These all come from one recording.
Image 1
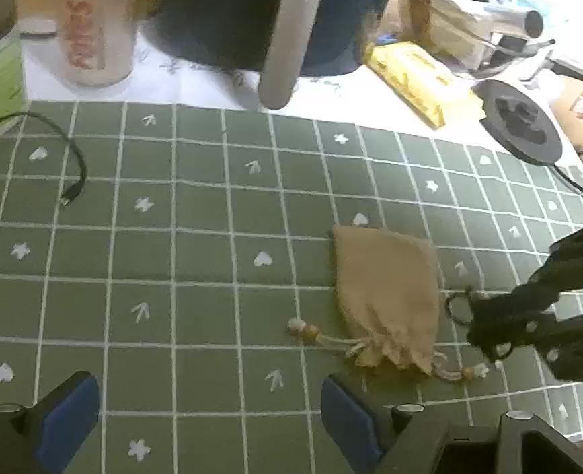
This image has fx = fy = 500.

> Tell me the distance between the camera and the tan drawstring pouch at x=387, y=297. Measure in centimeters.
40.9
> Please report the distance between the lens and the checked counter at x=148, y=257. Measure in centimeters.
37.5
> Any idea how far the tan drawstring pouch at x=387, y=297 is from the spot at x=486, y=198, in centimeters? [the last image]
21.0
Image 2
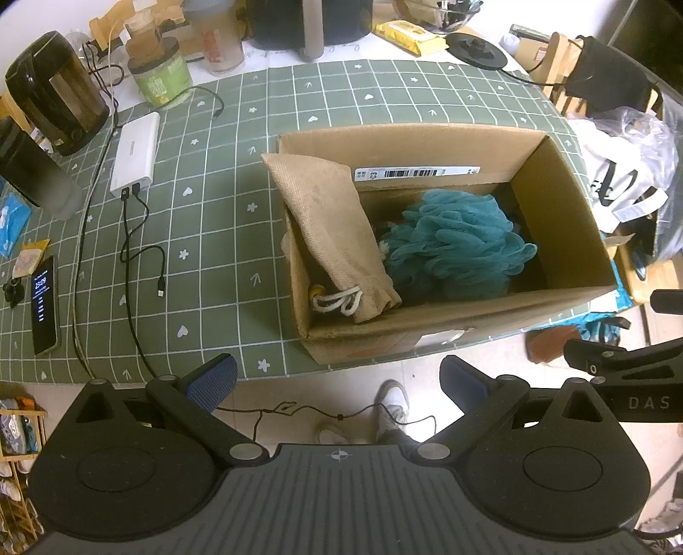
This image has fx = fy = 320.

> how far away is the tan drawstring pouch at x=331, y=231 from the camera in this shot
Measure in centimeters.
20.0
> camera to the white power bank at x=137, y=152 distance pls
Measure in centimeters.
40.5
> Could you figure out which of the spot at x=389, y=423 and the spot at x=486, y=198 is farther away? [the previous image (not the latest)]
spot at x=486, y=198
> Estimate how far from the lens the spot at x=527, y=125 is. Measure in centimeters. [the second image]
45.8
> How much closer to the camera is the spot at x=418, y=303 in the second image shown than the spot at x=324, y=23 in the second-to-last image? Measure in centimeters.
21.9
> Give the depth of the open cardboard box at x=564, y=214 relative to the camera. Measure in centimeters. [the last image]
24.3
